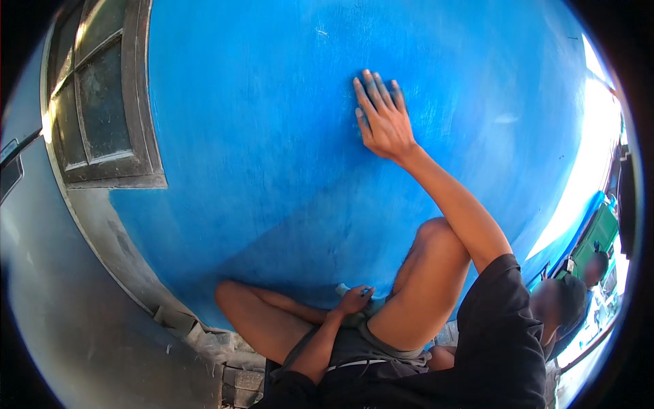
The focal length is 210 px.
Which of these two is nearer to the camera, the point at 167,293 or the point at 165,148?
the point at 165,148

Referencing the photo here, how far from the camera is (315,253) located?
0.562 meters

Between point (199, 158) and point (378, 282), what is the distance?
0.646 m

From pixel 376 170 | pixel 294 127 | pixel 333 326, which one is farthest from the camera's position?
pixel 333 326

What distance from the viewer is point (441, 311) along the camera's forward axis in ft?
0.967

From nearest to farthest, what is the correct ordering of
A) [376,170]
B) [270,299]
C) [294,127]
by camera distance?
[294,127]
[376,170]
[270,299]

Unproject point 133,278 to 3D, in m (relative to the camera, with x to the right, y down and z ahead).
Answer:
(-0.957, 0.378, 0.735)

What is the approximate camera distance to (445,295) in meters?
0.285

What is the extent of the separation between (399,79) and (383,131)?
110 mm

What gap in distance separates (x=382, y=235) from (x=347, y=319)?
0.267m

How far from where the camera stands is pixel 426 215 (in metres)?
0.484

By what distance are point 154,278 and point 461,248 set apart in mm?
1102

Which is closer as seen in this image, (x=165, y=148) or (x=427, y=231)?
(x=427, y=231)

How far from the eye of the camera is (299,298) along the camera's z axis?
65.6 centimetres

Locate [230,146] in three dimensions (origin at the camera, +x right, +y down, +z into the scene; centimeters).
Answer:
(-17.2, -12.2, 38.9)

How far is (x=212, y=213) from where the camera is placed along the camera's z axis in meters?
0.485

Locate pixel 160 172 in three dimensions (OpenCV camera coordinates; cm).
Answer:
(-39.3, -8.7, 42.1)

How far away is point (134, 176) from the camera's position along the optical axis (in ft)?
1.368

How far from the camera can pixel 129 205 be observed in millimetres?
469

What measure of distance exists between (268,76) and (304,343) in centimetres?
59.4

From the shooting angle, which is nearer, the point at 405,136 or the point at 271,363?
the point at 405,136

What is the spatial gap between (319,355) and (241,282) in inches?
14.53

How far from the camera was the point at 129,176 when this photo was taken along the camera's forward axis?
1.355ft
